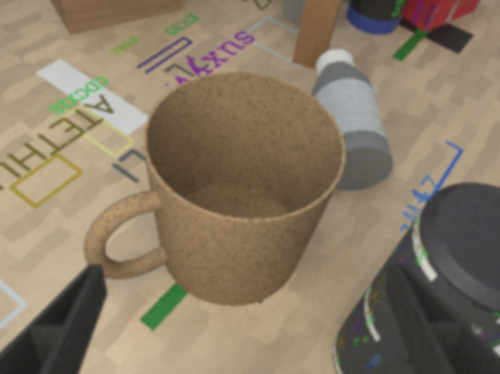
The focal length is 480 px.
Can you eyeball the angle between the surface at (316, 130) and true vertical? ~2°
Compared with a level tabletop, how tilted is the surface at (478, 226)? ~0°
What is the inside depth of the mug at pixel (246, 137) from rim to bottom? ~9.2 cm
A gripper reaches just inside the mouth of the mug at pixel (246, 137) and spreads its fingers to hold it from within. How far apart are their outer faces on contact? ~9.4 cm
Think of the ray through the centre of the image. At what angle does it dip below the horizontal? ~52°
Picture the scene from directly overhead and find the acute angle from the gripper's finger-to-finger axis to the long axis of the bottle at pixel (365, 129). ~88°
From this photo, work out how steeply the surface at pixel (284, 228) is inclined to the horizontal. ~88°
